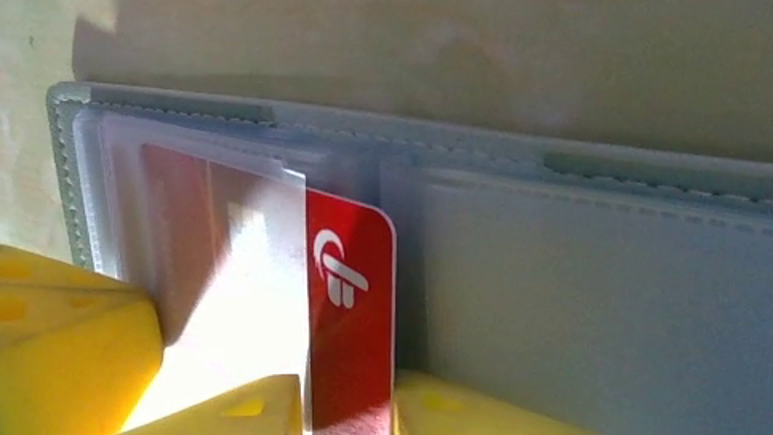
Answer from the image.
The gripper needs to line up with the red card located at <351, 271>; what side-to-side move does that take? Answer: 1 mm to the right
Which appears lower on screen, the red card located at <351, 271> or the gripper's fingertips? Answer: the gripper's fingertips
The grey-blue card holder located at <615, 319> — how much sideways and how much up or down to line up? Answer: 33 mm to the right / 22 mm up
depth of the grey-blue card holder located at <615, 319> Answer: approximately 76 mm
